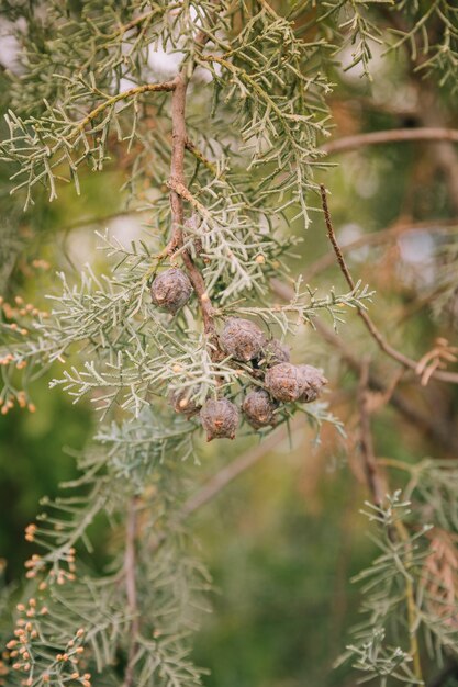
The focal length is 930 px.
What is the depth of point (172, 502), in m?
0.627
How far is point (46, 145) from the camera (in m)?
0.460
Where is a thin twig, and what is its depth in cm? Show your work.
Location: (368, 439)
Edges: (362, 361), (376, 505)
Size in pixels = √((376 − 362)² + (505 − 361)²) = 145 px
True size ≈ 9.3 cm
Distance = focal length × true size ÷ size in pixels = 930 × 9.3 ÷ 145 = 59.6 cm
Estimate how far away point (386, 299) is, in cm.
79.3
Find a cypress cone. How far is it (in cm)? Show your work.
Location: (171, 290)
Edges: (166, 310), (178, 268)
Size in pixels = √((178 − 166)² + (310 − 268)²) = 44 px
True size ≈ 2.0 cm
Distance = focal length × true size ÷ size in pixels = 930 × 2.0 ÷ 44 = 42.3 cm
